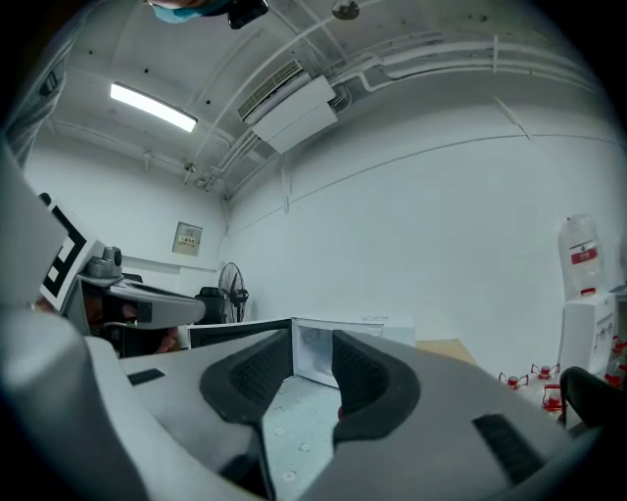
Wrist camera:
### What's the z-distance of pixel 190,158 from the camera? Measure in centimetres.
Depth: 169.2 centimetres.

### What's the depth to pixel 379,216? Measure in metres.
It's 1.034 metres away.

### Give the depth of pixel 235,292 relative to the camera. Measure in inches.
Its depth is about 56.7 inches.

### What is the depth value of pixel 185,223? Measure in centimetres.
It's roughly 203.1 centimetres from the lens.

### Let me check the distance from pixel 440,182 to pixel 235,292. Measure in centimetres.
My estimate is 205.2 centimetres.

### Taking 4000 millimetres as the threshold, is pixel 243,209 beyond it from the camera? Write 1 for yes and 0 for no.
0

